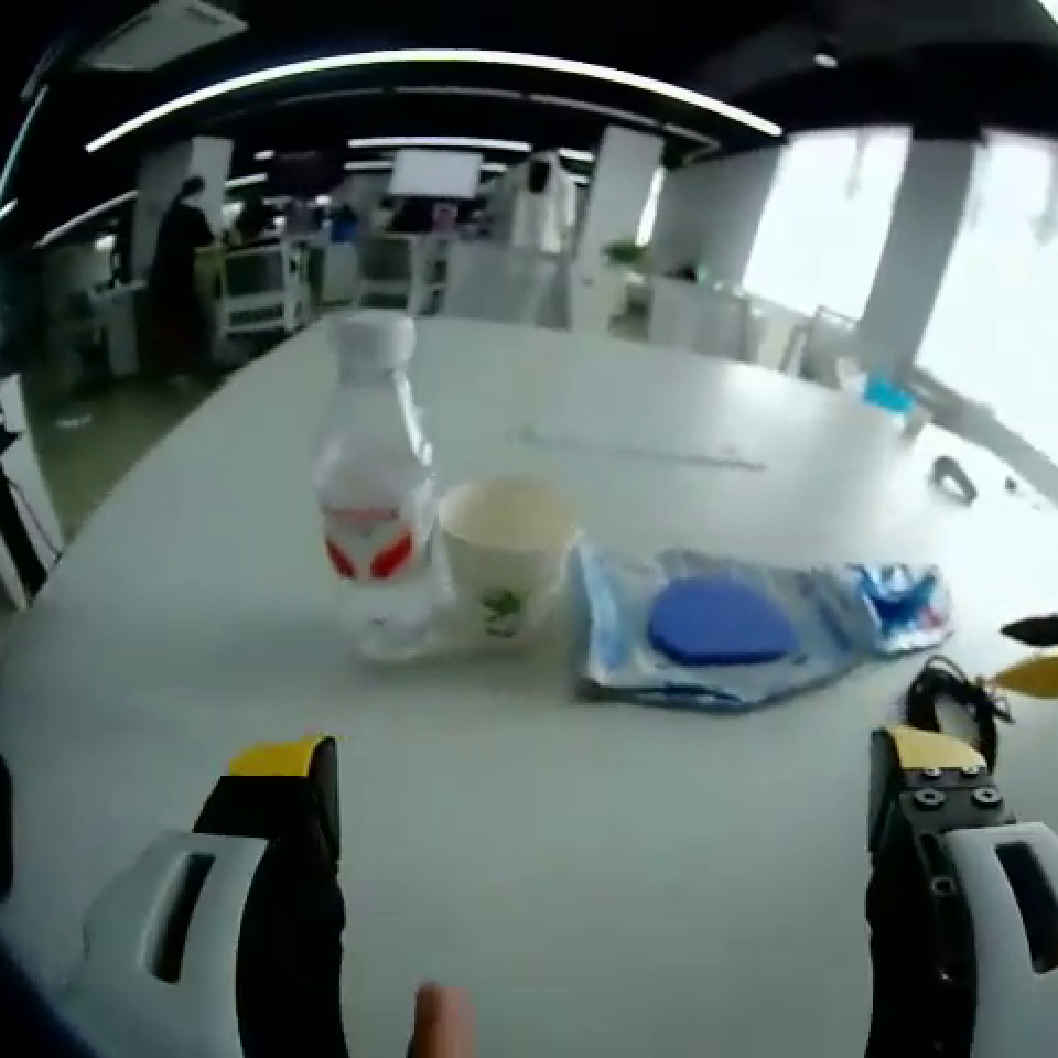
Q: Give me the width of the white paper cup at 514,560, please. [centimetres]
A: about 5.9 cm
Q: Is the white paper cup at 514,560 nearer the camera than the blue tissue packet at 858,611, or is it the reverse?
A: the white paper cup
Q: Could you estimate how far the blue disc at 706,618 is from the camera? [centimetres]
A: about 30.0 cm
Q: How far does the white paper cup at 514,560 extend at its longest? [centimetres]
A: about 9.1 cm
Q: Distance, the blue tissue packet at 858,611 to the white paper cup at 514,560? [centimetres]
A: about 27.4 cm
